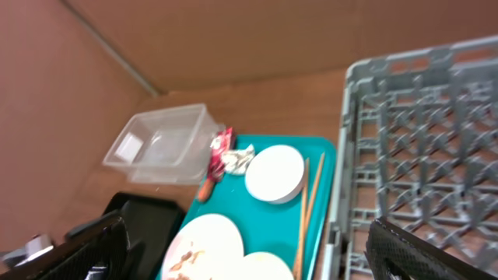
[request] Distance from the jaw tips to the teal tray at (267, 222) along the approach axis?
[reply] 30.4 centimetres
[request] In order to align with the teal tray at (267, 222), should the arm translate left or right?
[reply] right
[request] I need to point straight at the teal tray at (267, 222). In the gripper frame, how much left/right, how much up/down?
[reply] 3.8 centimetres right / 27.6 centimetres down
